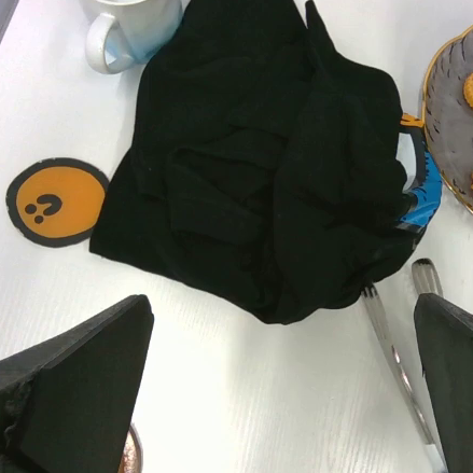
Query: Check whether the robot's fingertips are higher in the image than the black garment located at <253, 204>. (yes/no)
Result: no
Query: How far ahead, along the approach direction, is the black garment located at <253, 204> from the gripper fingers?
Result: 0.187 m
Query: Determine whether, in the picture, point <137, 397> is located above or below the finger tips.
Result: below
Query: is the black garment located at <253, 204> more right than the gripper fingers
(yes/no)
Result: no
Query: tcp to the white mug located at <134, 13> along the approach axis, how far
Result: 0.305 m
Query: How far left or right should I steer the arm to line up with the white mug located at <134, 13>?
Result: left: 0.122 m
